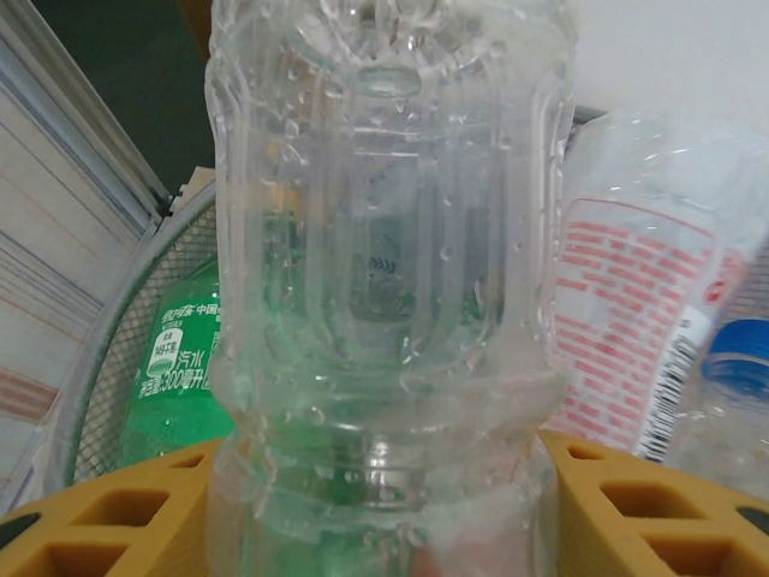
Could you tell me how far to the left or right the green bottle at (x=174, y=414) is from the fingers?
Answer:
Estimate: 0.055 m left.
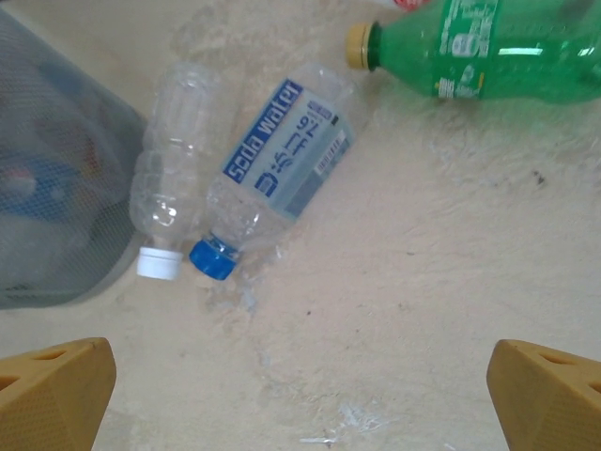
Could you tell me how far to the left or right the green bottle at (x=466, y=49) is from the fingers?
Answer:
Estimate: 0.093 m right.
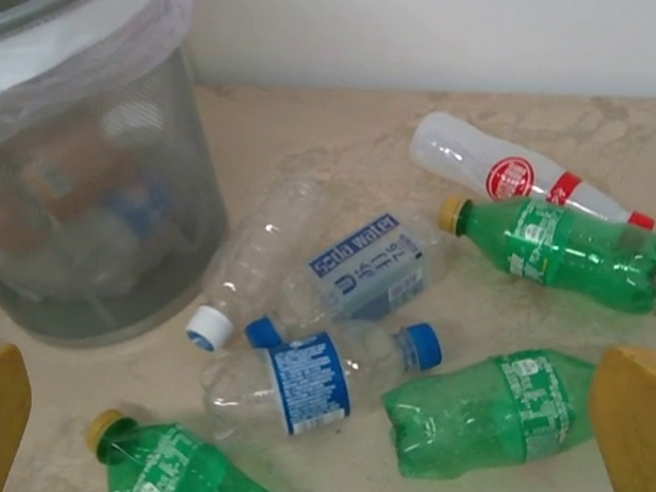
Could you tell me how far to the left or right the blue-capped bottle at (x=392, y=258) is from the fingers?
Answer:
Estimate: 0.060 m right.
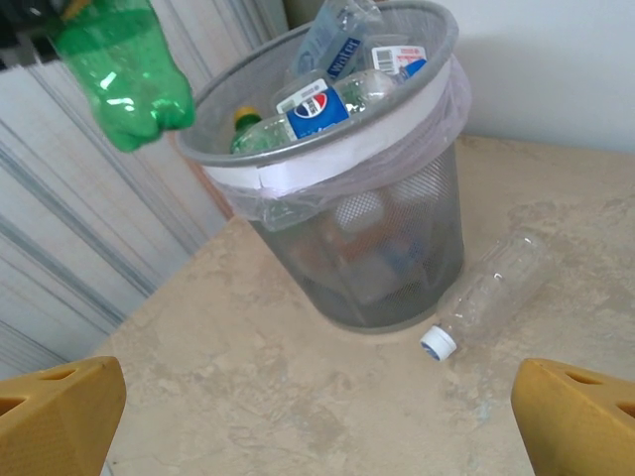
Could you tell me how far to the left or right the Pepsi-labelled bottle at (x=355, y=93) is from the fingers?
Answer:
Estimate: 0.033 m right.
